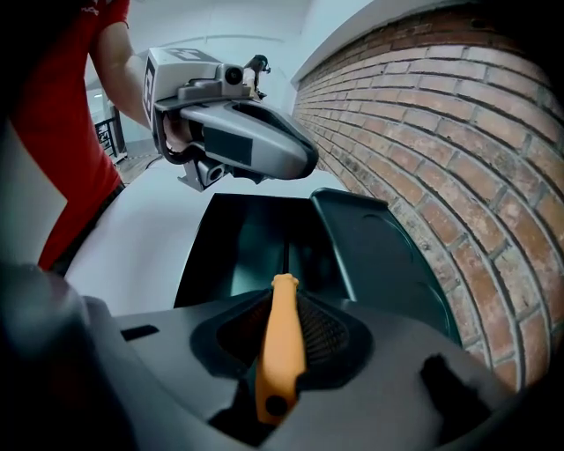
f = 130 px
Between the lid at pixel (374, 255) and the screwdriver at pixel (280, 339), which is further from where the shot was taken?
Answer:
The lid.
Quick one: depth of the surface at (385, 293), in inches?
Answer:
Roughly 4 in.
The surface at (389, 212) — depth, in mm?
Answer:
Roughly 182 mm.
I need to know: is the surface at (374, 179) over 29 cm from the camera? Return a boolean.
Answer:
True
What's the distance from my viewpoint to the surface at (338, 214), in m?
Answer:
Roughly 0.15 m.
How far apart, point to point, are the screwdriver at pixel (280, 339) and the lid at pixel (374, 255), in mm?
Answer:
Roughly 114 mm.
